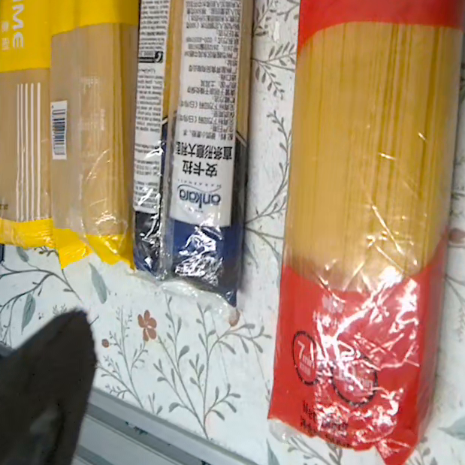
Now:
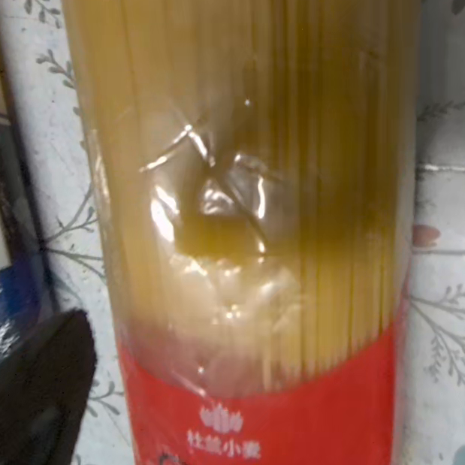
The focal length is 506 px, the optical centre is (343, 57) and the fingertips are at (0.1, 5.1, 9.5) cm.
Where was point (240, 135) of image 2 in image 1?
[364, 156]
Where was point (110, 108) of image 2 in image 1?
[305, 138]
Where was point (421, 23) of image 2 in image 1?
[460, 110]
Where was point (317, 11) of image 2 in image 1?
[406, 96]
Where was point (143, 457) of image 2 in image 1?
[283, 342]
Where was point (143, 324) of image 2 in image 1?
[300, 257]
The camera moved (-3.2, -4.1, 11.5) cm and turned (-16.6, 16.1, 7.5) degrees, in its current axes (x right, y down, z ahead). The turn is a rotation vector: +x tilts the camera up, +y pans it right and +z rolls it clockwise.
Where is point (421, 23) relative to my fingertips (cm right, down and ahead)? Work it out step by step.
In image 1: (460, 110)
Lens distortion: small
Corrected for the turn = (460, 110) rotated by (16.6, -16.1, -7.5) degrees = (312, -44)
Disparity in x = 312 - 421 = -109 px
Pixels from centre = 312 - 343 = -31 px
Depth = (focal length * move right - pixels from centre * move ahead) / disparity = (506 * (-3.2) - (-31) * 11.5) / (-109) = (-1619.2 - (-356.5)) / (-109) = -1262.7 / (-109) = 11.6 cm
Right of the camera = (x - centre x) * depth / focal length = (421 - 343) * 11.6 / 506 = 1.8 cm
Down from the camera = (y - centre y) * depth / focal length = (23 - 57) * 11.6 / 506 = -0.8 cm
From the fingertips = (right, down, depth) - fingertips = (1.8, -0.8, 11.6) - (0.1, 5.1, 9.5) = (1.7, -5.9, 2.1) cm
Would the fingertips close on that exact spot? no
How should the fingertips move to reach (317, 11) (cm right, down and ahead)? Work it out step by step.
In image 1: (406, 96)
Lens distortion: small, but non-square pixels can throw off triangulation
Depth by eye: about 9.7 cm
Right of the camera = (x - centre x) * depth / focal length = (317 - 343) * 9.7 / 506 = -0.5 cm
Down from the camera = (y - centre y) * depth / focal length = (11 - 57) * 9.7 / 506 = -0.9 cm
From the fingertips = (right, down, depth) - fingertips = (-0.5, -0.9, 9.7) - (0.1, 5.1, 9.5) = (-0.6, -6.0, 0.2) cm
Would the fingertips close on that exact spot? no
